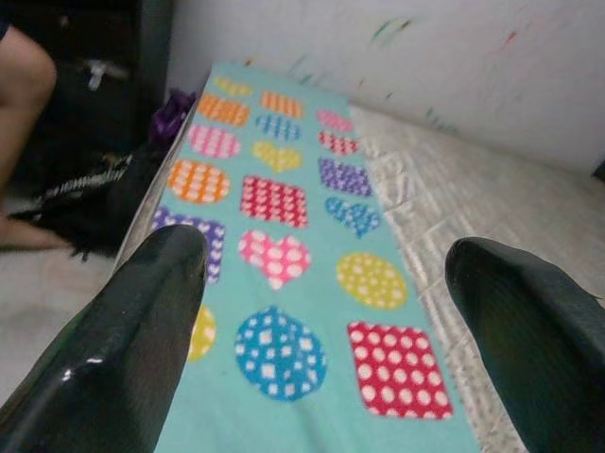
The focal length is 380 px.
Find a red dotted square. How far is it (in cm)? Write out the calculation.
Pixel: (400, 379)
Edges: (391, 326), (408, 417)
Size in pixels = sqrt((408 - 391)^2 + (417 - 326)^2) = 93 px
True size ≈ 14.0 cm
Distance = focal length * true size / size in pixels = 380 * 14.0 / 93 = 57.2 cm
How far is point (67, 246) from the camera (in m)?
1.007
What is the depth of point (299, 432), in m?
0.431
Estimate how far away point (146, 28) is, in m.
0.962
